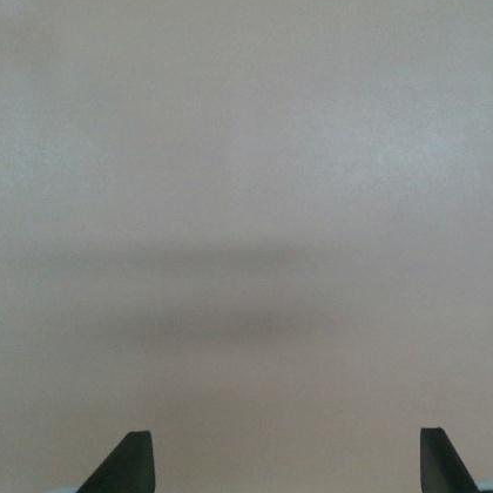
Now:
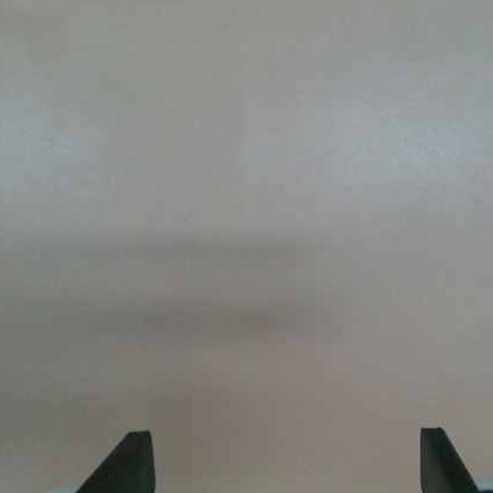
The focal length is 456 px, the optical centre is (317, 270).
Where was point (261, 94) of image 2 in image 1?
[247, 98]
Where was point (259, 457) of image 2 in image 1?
[256, 457]
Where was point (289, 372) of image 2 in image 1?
[282, 373]
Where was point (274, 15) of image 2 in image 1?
[258, 20]
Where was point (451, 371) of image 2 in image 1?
[443, 368]
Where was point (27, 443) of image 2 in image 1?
[25, 449]
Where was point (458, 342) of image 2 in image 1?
[449, 339]
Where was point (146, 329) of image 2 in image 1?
[140, 333]
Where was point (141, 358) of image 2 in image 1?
[136, 362]
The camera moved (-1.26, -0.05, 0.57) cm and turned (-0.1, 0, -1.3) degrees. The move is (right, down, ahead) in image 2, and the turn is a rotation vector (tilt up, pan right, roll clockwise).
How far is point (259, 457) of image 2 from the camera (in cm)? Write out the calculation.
Match in image 1: (256, 457)
Lens distortion: small
With the camera's turn undone = (256, 457) rotated by (0.1, 0, 1.3) degrees = (252, 455)
Parallax in x = 252 - 259 = -7 px, too small to triangulate
Estimated depth ≈ 68.4 cm
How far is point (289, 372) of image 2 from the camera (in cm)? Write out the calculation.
Match in image 1: (282, 373)
Lens distortion: small
With the camera's turn undone = (282, 373) rotated by (0.1, 0, 1.3) degrees = (280, 371)
Parallax in x = 280 - 289 = -9 px, too small to triangulate
Estimated depth ≈ 65.8 cm
